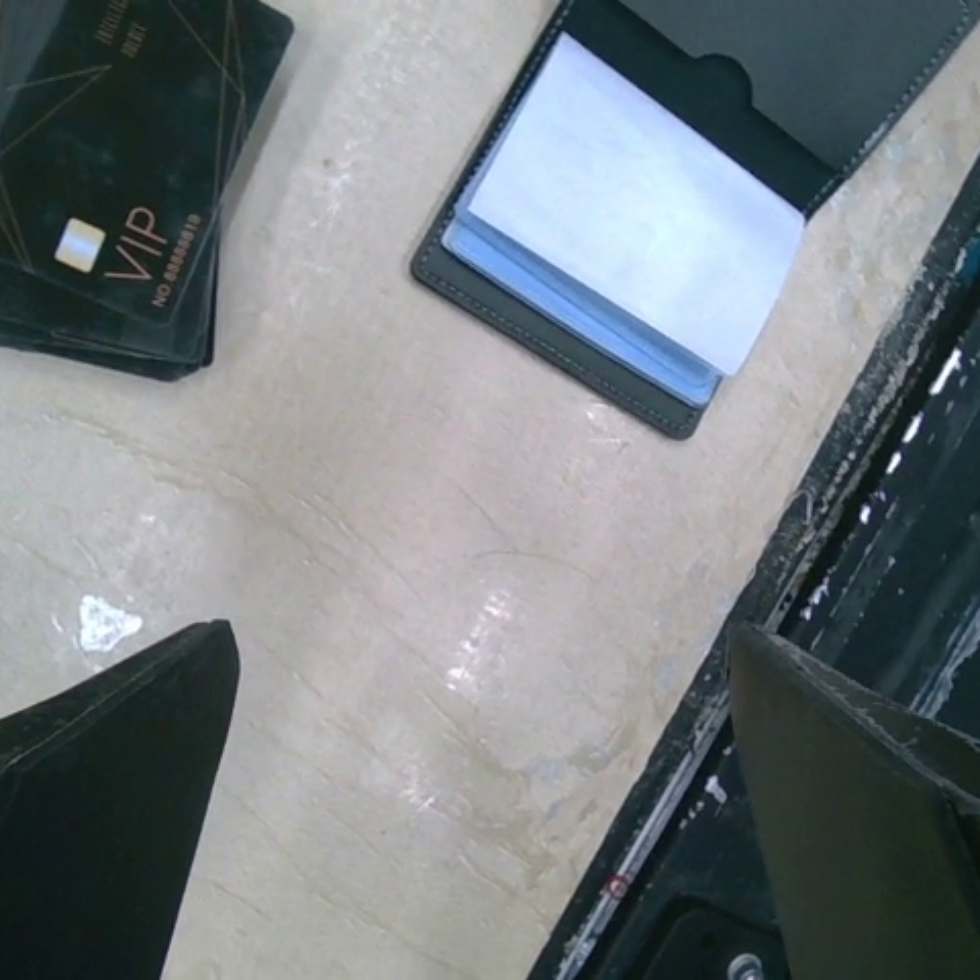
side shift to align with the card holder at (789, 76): 9.1 cm right
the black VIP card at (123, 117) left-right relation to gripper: left
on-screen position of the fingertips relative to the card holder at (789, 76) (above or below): below
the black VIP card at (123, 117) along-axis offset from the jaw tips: 13.2 cm
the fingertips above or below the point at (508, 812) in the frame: above
